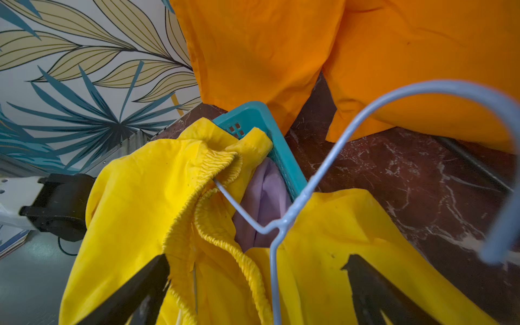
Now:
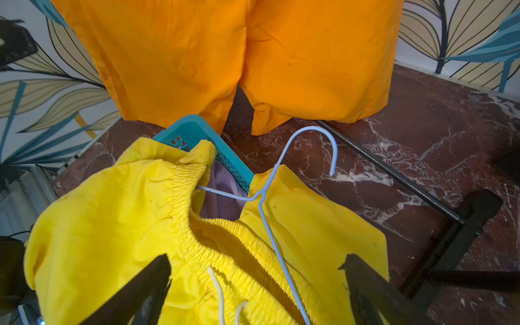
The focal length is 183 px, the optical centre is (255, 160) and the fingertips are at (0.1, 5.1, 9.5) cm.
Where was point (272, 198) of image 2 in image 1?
[325, 239]
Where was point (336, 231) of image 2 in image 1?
out of view
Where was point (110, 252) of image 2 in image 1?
[141, 224]
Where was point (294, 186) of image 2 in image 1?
[378, 235]
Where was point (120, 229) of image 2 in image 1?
[157, 205]
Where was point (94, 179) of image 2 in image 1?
[148, 147]
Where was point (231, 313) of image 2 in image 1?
out of view
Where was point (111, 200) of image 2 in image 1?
[156, 172]
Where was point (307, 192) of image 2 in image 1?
[405, 251]
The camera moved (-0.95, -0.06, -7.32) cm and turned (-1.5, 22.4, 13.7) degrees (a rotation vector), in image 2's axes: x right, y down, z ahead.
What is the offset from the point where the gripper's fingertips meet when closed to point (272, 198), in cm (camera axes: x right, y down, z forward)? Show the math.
In image 1: (325, 239)
Lens distortion: small
With the camera's turn undone = (325, 239) rotated by (1.5, -22.4, -13.7) degrees = (265, 218)
Disparity in y = 218 - 198 = 20 px
Pixels from centre = 218 - 160 = 58 px
Depth = (focal length · move down - pixels from centre · move ahead) / disparity = (183 · (-0.06) - 58 · (-7.32)) / 20 = (-10.98 - (-424.56)) / 20 = 413.58 / 20 = 20.7 cm
Right of the camera ≈ 1.9 cm
Down from the camera ≈ 4.0 cm
From the fingertips = (right, down, depth) - fingertips = (1.9, 4.0, 20.7) - (0.1, 5.1, 9.5) = (1.8, -1.1, 11.2) cm
Between the fingers? no
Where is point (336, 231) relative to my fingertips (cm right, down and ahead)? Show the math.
In image 1: out of view, so can't triangulate
Depth ≈ 19.3 cm
Right of the camera ≈ 8.6 cm
Down from the camera ≈ 7.0 cm
From the fingertips = (right, down, depth) - fingertips = (8.6, 7.0, 19.3) - (0.1, 5.1, 9.5) = (8.5, 1.9, 9.8) cm
Between the fingers? no
